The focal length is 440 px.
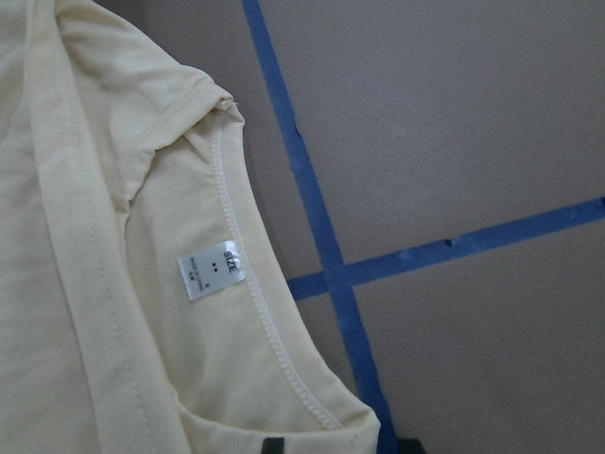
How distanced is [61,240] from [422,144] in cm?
17.6

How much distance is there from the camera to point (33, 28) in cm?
23.7

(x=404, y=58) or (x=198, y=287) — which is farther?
(x=404, y=58)

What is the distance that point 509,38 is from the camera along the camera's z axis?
0.241 meters

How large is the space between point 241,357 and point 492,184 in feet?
0.447

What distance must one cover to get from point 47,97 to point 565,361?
272 mm

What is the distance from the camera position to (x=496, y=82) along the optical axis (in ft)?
0.751

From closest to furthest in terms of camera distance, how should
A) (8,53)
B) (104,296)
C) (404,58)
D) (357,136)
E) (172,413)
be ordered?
(172,413), (104,296), (357,136), (404,58), (8,53)

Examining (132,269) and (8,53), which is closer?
(132,269)

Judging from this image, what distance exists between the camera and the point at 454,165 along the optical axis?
0.209 m

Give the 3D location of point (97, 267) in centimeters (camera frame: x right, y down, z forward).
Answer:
(-9.1, 1.8, 19.4)

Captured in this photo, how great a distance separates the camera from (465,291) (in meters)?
0.182

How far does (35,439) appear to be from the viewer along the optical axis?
0.558ft

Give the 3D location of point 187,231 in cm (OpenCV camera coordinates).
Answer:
(-5.4, 0.3, 20.4)

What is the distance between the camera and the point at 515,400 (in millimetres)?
160

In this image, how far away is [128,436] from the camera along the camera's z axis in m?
0.162

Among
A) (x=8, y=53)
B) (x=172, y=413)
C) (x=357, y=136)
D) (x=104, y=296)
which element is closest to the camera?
(x=172, y=413)

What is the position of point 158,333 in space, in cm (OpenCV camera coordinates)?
(-6.1, 4.5, 18.4)

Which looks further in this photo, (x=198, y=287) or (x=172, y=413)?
(x=198, y=287)

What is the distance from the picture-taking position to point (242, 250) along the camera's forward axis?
19.5 centimetres

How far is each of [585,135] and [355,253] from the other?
0.420 feet

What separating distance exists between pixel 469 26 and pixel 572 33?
0.055m

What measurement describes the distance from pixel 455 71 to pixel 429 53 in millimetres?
18
